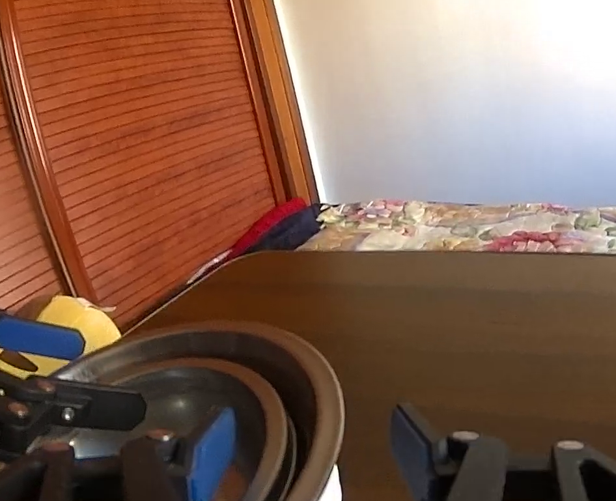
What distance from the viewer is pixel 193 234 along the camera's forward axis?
112.0 centimetres

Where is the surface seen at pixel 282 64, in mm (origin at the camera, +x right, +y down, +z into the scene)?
(-122, -901, 2215)

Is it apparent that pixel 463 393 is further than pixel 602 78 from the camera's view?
No

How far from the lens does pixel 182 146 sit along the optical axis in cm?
108.8

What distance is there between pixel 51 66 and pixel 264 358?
88.4 cm

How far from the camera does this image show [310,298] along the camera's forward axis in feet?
1.34

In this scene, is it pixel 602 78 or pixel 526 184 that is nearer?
pixel 602 78

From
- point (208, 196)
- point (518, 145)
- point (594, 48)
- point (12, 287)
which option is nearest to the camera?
point (12, 287)

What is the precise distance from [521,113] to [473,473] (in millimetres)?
1994

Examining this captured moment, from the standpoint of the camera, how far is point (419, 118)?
6.670 feet

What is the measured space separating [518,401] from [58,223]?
2.769ft

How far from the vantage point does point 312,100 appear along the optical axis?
7.512 ft

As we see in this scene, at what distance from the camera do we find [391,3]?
1890 mm

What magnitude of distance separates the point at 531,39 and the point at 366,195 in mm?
1082

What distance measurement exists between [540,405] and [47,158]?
2.878ft

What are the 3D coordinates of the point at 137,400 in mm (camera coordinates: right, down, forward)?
(-64, 54, 165)

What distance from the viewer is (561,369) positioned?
23.8 cm

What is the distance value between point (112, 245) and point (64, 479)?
36.75 inches

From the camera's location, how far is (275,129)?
134.2 cm

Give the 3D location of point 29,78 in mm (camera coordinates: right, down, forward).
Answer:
(-520, -337, 759)

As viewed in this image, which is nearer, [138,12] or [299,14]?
[138,12]

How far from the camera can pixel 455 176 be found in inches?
80.26

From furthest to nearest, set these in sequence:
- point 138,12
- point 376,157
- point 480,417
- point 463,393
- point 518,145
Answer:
point 376,157 → point 518,145 → point 138,12 → point 463,393 → point 480,417
